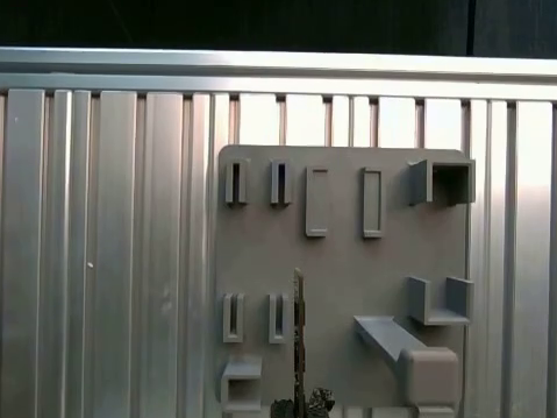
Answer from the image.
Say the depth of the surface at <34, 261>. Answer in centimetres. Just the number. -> 38.3
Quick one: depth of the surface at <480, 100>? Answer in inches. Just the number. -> 15.8
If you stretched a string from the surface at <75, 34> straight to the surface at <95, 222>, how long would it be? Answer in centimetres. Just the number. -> 102.4
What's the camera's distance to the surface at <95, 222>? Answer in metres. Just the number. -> 0.386
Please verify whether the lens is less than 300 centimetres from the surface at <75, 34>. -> yep
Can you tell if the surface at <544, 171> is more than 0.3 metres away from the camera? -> yep
